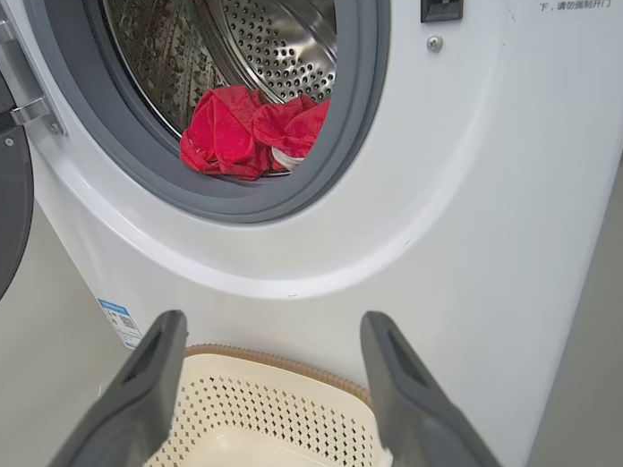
### how far away is the point at [484, 139] from the camera in this shot
No need to be exact.
~10 inches

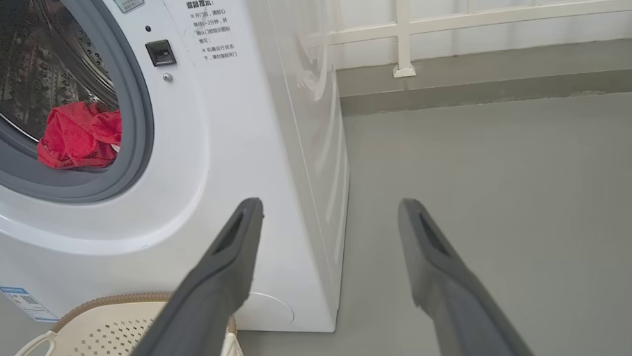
### how far away is the point at [497, 244] from the camera in this shot
No need to be exact.
~24 inches

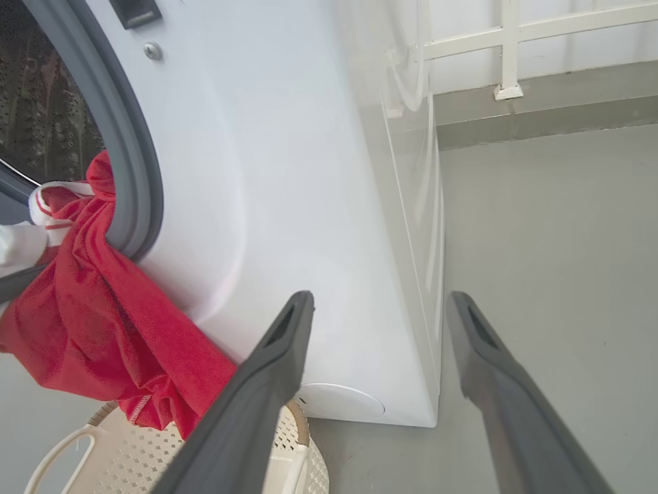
### how far away is the point at [196, 320] from the camera in this shot
No need to be exact.
~13 inches

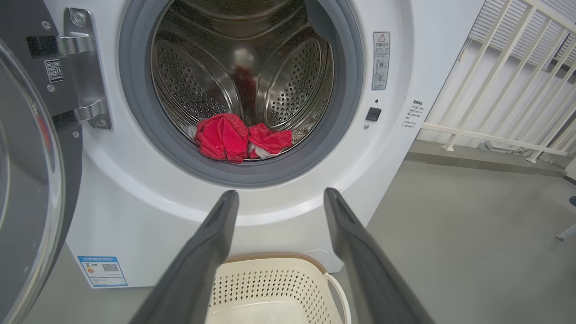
### how far away is the point at [319, 148] from the camera in this shot
No need to be exact.
~15 inches

